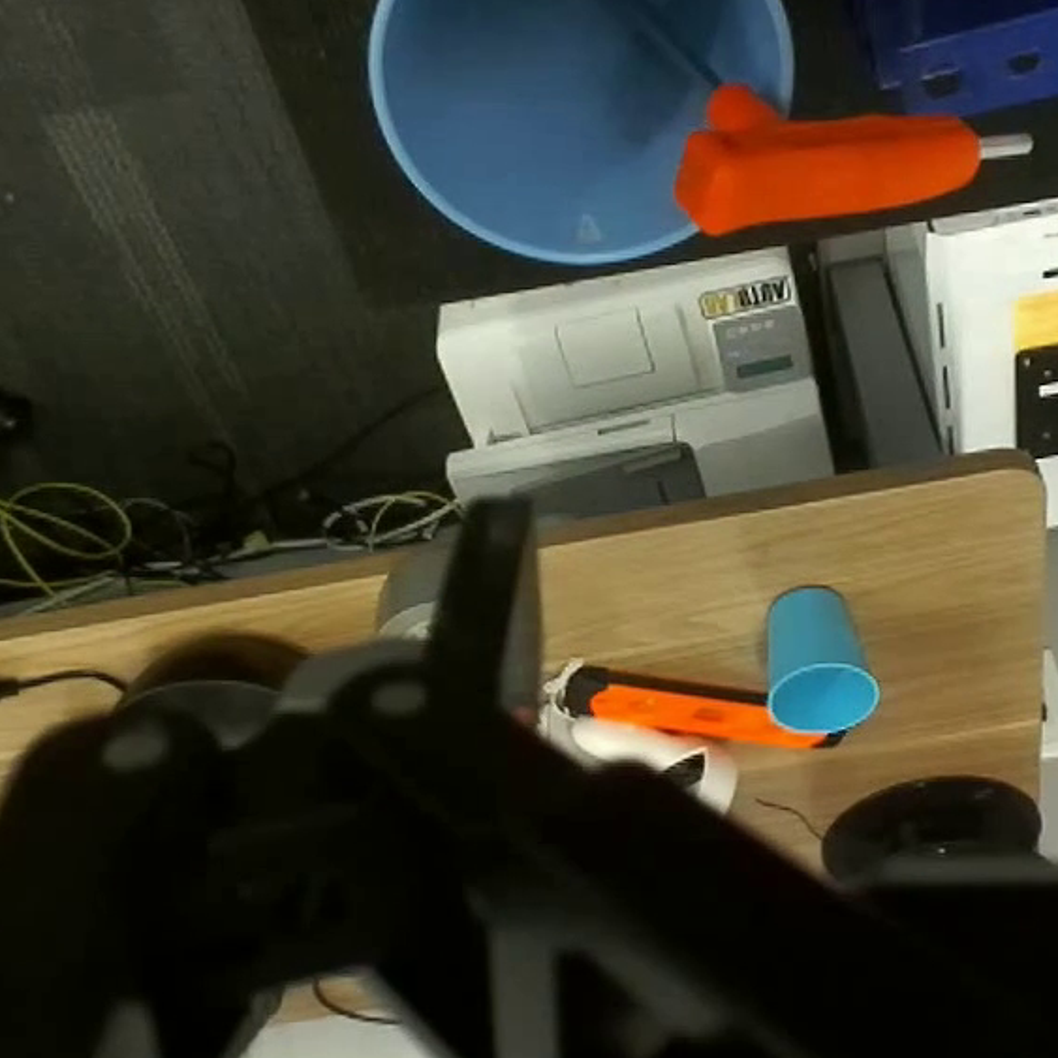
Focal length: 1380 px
### Before I go further, how long is the small blue cup seen at column 825, row 690 in inches? Tell me briefly.
close to 3.9 inches

